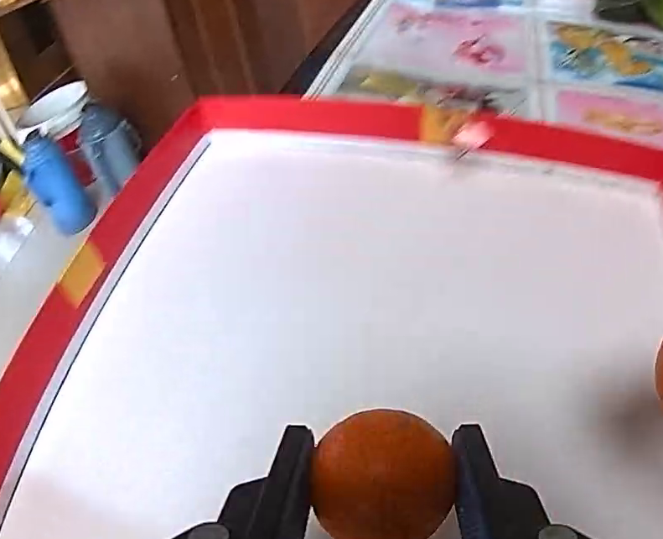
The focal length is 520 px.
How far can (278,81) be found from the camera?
1553 millimetres

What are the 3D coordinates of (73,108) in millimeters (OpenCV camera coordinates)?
(-860, -541, 1503)

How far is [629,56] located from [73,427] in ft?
1.480

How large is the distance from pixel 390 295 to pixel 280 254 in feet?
0.174

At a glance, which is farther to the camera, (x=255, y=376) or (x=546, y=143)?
(x=546, y=143)

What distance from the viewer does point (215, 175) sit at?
268 millimetres

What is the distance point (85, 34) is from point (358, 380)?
5.231ft

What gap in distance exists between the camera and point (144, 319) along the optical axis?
0.208 m

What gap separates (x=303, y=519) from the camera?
0.096 meters

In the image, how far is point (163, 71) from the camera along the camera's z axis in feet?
4.623

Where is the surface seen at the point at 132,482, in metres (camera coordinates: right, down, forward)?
(-0.071, 0.072, 0.159)

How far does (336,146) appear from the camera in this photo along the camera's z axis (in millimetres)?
270

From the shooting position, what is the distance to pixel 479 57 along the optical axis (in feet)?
1.188

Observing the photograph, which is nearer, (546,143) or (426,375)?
(426,375)

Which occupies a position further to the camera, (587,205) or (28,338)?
(587,205)

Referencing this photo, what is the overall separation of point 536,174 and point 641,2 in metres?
0.313

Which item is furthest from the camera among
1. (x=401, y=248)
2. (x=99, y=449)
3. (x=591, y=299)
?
(x=401, y=248)

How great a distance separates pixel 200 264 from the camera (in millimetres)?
225

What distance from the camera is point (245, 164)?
0.271 m

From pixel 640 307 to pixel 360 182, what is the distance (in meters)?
0.143

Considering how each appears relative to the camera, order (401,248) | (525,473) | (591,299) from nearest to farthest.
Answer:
1. (525,473)
2. (591,299)
3. (401,248)

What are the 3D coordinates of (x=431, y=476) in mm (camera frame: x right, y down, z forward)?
(21, 44, 101)

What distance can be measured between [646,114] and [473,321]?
224 millimetres
